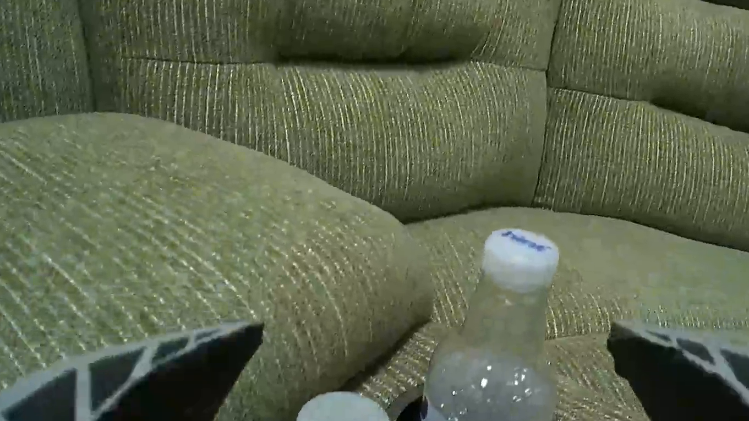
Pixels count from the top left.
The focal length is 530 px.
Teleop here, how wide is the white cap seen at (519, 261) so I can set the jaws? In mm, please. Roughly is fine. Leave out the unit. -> 33
